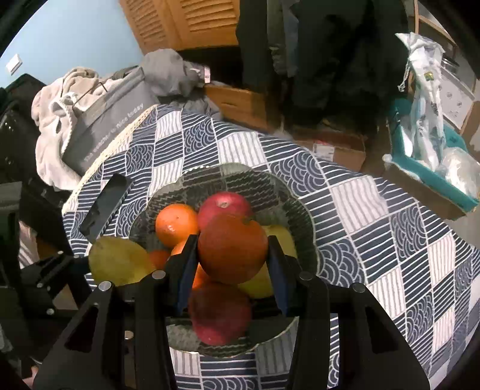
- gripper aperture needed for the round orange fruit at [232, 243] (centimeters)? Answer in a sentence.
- My estimate is 4.1 cm.
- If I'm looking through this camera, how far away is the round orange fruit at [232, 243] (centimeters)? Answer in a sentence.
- It's 9.8 cm away.
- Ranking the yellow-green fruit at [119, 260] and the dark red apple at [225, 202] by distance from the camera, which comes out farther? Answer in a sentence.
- It would be the dark red apple.
